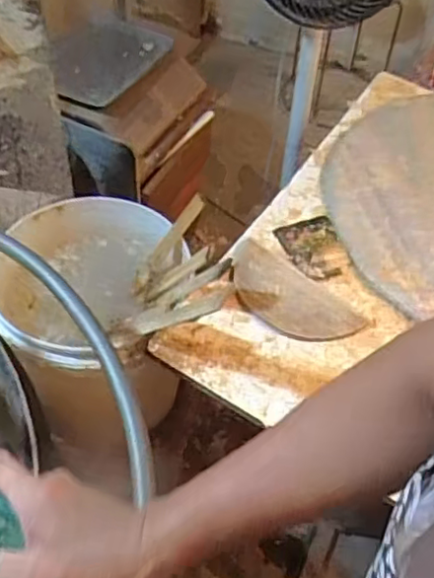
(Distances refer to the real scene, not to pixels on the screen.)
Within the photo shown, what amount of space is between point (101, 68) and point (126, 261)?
60.0 centimetres

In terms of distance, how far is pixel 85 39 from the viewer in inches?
53.92

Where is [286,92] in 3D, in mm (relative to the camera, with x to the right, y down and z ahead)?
(276, -778, 2477)

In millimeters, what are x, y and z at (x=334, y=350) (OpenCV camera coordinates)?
(155, 80, 826)

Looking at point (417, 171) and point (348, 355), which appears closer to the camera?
point (348, 355)

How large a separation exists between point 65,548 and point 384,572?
0.26 meters

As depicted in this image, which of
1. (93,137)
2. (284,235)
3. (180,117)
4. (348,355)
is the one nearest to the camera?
(348,355)

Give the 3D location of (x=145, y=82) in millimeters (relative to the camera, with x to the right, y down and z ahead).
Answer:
(-158, -462, 1409)

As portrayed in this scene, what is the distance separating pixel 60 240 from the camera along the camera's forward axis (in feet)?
3.30

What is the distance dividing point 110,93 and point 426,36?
1.26 m

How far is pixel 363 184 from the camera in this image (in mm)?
1002

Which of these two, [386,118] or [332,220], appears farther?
[386,118]

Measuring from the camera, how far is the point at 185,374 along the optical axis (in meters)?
0.79

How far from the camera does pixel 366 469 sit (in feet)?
1.27

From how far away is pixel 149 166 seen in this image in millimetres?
1359

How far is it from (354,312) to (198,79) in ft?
2.81

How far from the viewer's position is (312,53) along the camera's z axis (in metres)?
1.24

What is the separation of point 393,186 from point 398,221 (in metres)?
0.07

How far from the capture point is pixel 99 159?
4.289ft

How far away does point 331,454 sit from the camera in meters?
0.39

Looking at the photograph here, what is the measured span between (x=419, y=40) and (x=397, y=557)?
7.274 feet

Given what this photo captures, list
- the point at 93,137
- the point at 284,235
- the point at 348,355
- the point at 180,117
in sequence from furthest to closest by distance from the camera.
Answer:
the point at 180,117
the point at 93,137
the point at 284,235
the point at 348,355

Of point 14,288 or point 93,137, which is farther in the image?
point 93,137
